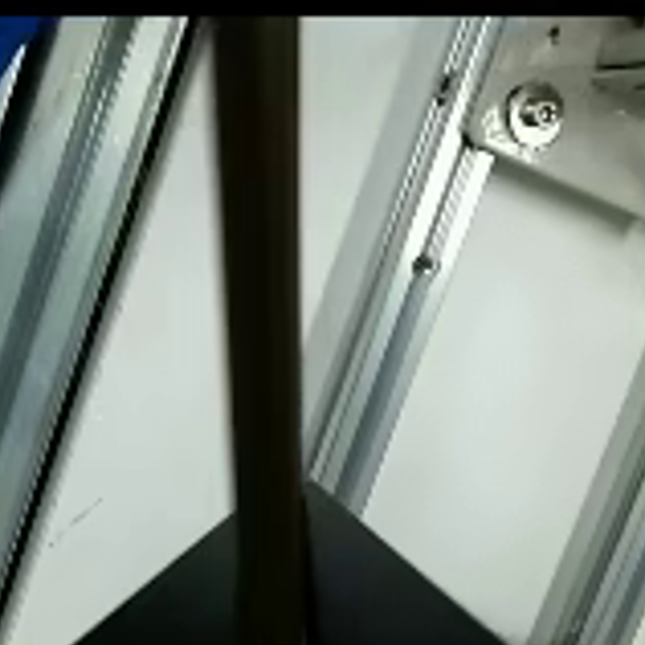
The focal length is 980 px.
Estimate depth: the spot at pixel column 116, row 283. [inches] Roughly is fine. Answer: Maybe 11 inches.
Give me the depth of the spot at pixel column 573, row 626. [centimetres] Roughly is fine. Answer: Approximately 37 centimetres.
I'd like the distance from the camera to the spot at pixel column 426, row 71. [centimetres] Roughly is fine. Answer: Its depth is about 31 centimetres.
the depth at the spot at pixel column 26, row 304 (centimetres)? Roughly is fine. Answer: Approximately 28 centimetres.
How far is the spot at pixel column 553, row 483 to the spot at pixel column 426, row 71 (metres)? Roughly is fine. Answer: Just about 0.15 metres.
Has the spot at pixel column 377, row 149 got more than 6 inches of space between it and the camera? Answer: Yep.
